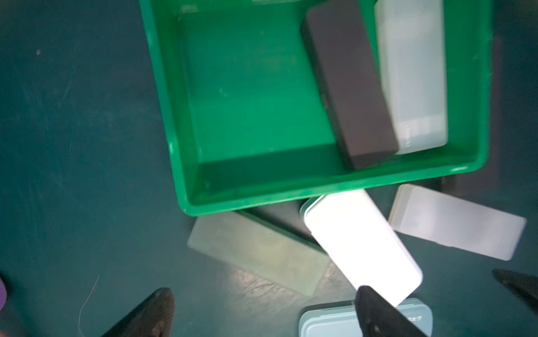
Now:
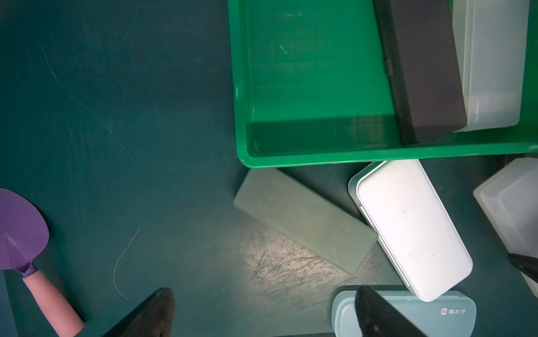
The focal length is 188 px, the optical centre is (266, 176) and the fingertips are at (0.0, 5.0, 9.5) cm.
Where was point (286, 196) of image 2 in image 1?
[238, 232]
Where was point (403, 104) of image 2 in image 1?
[340, 135]
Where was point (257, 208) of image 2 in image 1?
[211, 246]
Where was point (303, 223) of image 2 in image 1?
[258, 255]
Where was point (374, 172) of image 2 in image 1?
[320, 200]
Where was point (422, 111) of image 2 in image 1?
[357, 141]
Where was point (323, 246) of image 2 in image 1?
[280, 274]
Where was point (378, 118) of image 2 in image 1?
[321, 148]
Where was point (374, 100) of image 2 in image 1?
[315, 131]
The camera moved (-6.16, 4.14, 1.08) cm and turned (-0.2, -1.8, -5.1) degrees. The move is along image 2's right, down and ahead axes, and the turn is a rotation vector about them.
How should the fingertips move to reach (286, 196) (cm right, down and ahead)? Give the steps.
Same point in image 1: (238, 232)
Lens distortion: small
Corrected for the turn = (238, 232) rotated by (0.2, 1.8, 5.1) degrees = (239, 229)
Shift in x = 239 - 286 = -47 px
Pixels from centre = 239 - 266 = -27 px
Depth = (focal length * move right - pixels from centre * move ahead) / shift = (188 * (-6.16) - (-27) * 1.08) / (-47) = (-1158.08 - (-29.16)) / (-47) = -1128.92 / (-47) = 24.0 cm
Right of the camera: about 2.5 cm
Down from the camera: about 2.4 cm
From the fingertips = (right, down, depth) - fingertips = (2.5, 2.4, 24.0) - (0.0, 5.0, 9.5) = (2.5, -2.6, 14.5) cm
Between the fingers? no
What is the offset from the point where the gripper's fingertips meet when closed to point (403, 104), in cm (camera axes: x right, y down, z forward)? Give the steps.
Same point in image 1: (340, 135)
Lens distortion: small
Corrected for the turn = (340, 135) rotated by (0.2, 1.8, 5.1) degrees = (350, 141)
Shift in x = 350 - 403 = -53 px
Pixels from centre = 350 - 266 = 84 px
Depth = (focal length * move right - pixels from centre * move ahead) / shift = (188 * (-6.16) - 84 * 1.08) / (-53) = (-1158.08 - 90.72) / (-53) = -1248.8 / (-53) = 23.6 cm
Right of the camera: about 17.3 cm
Down from the camera: about -8.5 cm
From the fingertips = (right, down, depth) - fingertips = (17.3, -8.5, 23.6) - (0.0, 5.0, 9.5) = (17.3, -13.5, 14.1) cm
Between the fingers? no
